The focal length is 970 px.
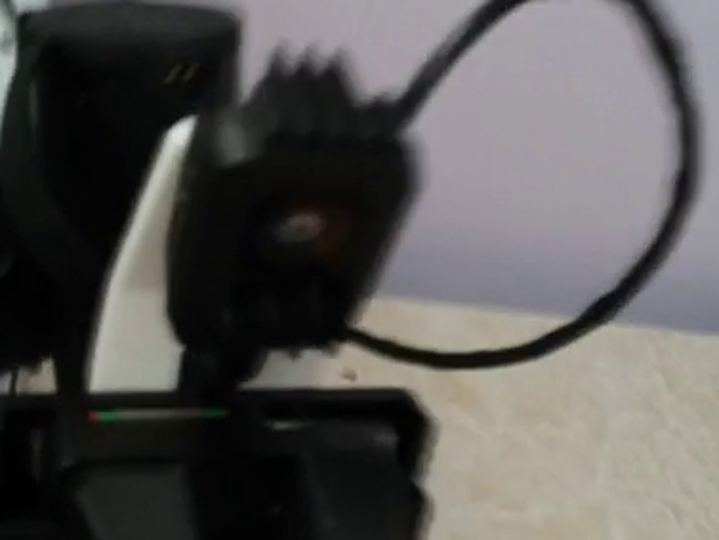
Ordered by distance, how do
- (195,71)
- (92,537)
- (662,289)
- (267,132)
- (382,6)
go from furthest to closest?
(662,289)
(382,6)
(195,71)
(92,537)
(267,132)

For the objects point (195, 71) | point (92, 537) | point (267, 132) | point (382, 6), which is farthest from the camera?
point (382, 6)

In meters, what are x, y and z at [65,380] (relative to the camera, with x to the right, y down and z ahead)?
(-0.079, 0.029, 0.253)

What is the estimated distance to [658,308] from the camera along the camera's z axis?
0.891 metres

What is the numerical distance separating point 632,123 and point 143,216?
63.3 cm

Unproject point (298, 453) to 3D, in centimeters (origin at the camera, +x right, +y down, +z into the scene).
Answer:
(-1.2, 3.6, 19.0)

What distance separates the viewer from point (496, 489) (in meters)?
0.632

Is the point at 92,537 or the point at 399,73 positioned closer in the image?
the point at 92,537

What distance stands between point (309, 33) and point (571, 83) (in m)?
0.201

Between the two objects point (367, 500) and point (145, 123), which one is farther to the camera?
point (145, 123)

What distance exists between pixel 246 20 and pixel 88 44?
17.32 inches

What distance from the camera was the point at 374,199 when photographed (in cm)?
15.4

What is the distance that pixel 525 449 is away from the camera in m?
0.669

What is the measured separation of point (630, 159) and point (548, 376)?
18.9 centimetres

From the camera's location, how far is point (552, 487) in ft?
2.117

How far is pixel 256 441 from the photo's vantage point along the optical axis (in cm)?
19.2

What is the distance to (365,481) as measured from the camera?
7.45 inches

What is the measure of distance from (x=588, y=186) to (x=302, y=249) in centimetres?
65.7

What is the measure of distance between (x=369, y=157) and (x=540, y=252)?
2.272ft

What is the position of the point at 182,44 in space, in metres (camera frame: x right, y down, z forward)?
(-0.042, -0.054, 0.227)

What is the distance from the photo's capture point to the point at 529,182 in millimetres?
772

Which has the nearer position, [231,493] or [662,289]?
[231,493]

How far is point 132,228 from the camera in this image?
0.594 ft
